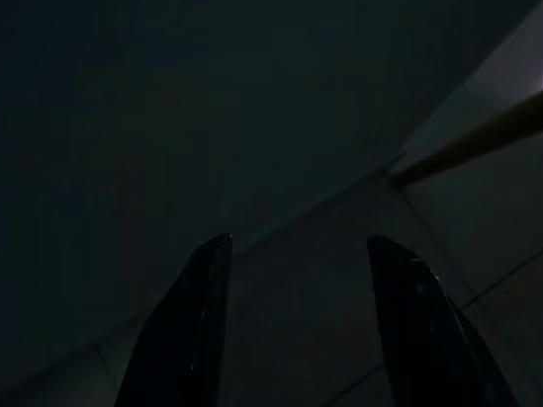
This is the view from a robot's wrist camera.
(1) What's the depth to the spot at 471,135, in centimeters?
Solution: about 54.6 centimeters
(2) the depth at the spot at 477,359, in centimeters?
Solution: about 7.1 centimeters
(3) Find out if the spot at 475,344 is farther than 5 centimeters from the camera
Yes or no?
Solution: yes
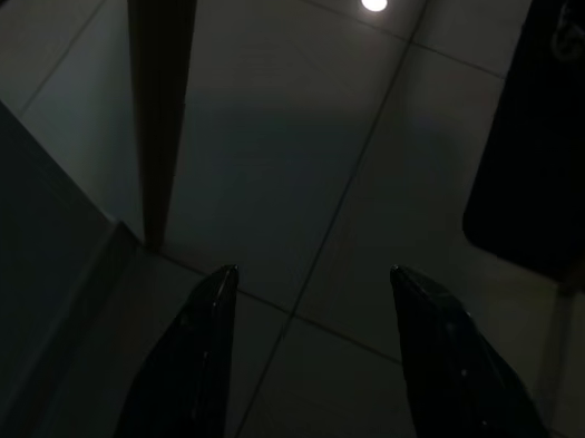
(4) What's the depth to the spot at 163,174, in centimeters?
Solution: about 51.4 centimeters
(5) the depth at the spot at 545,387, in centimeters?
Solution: about 70.7 centimeters
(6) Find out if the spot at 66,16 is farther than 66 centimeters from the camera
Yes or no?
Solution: yes
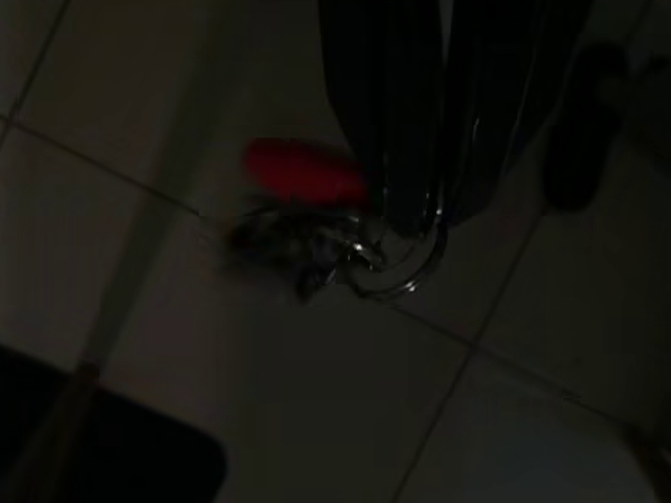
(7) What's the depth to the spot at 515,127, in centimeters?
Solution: about 7.5 centimeters
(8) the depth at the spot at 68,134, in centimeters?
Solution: about 70.3 centimeters
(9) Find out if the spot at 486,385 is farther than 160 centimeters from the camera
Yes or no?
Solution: no
